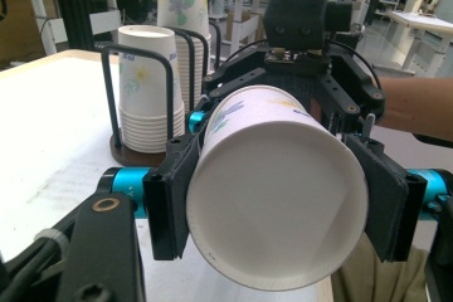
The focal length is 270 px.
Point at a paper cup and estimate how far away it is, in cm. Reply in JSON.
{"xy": [277, 193], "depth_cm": 8.0}
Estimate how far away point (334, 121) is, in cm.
18.2
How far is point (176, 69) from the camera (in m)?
0.286
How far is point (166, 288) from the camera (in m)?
0.198
